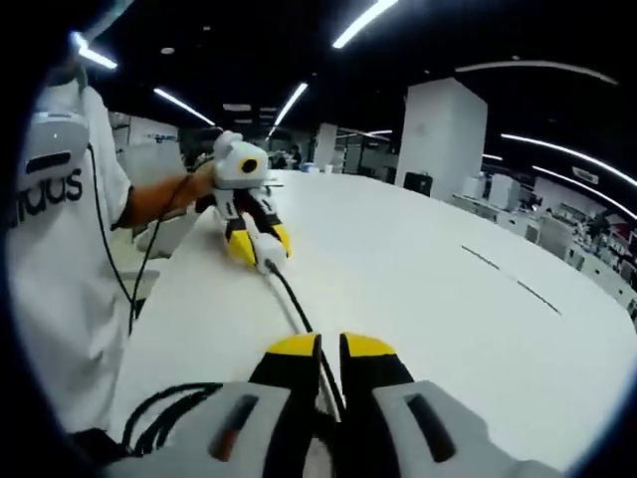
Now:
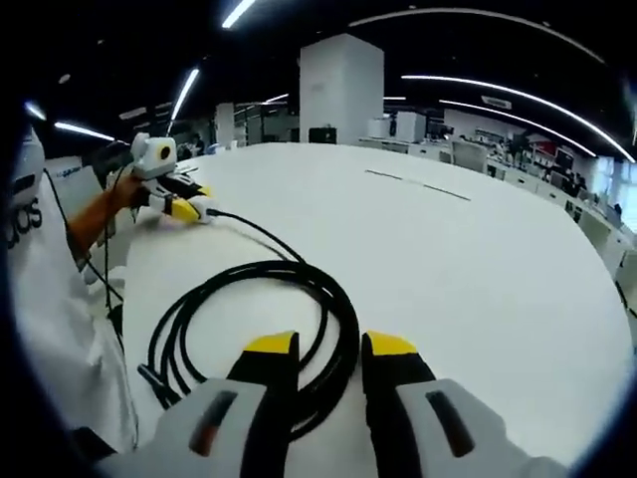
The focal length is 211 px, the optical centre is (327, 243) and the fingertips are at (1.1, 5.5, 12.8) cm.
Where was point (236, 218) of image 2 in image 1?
[286, 286]
